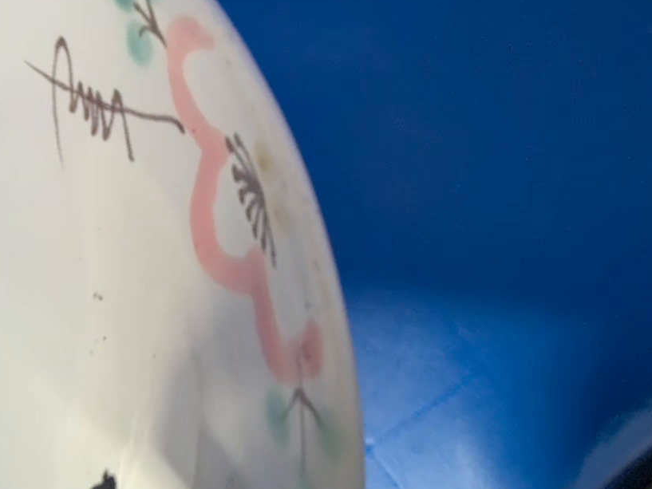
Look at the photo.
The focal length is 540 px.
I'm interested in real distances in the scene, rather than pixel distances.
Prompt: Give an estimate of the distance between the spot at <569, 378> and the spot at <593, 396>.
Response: 0.6 centimeters

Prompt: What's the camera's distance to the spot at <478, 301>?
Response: 14.0 centimeters

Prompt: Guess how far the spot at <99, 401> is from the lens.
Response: 11.1 centimeters

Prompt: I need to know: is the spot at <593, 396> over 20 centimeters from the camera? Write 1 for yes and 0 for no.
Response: 0

